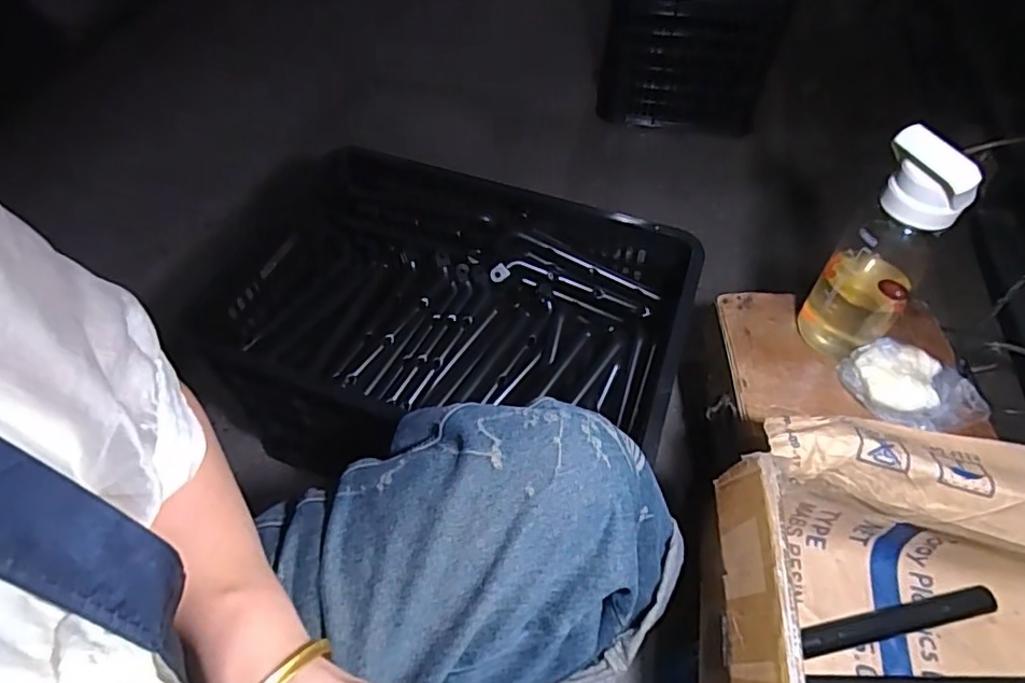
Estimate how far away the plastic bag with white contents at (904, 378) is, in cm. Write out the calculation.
Edges: (854, 350), (981, 422)
Real span ≈ 16.1 cm
Span in the image = √((981 - 854)² + (422 - 350)²) = 146 px
Focal length ≈ 610 px
Distance from the camera = focal length · real span / span in the image = 610 · 16.1 / 146 = 67.3 cm
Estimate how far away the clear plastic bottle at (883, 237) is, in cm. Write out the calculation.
Edges: (947, 141), (829, 356)
Real span ≈ 26.3 cm
Span in the image = √((947 - 829)² + (356 - 141)²) = 245 px
Distance from the camera = focal length · real span / span in the image = 610 · 26.3 / 245 = 65.5 cm
